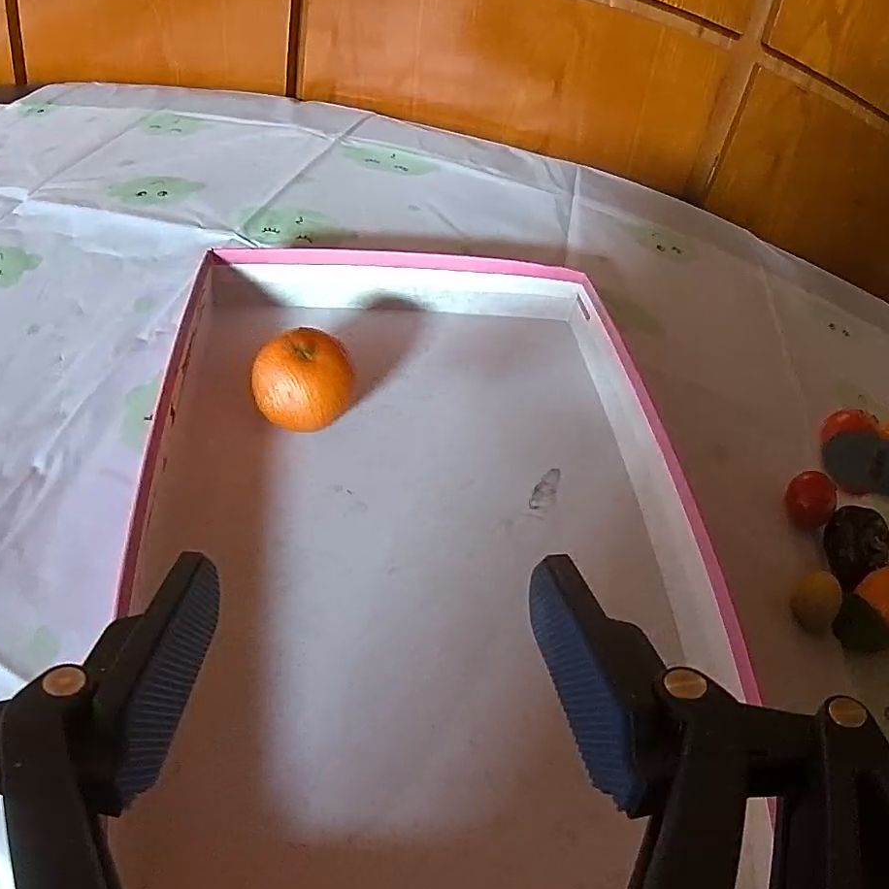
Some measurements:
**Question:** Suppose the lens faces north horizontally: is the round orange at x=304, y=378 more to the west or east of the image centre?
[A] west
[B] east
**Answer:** A

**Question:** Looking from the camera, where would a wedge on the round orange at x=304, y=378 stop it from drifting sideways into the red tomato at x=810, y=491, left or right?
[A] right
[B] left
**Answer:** A

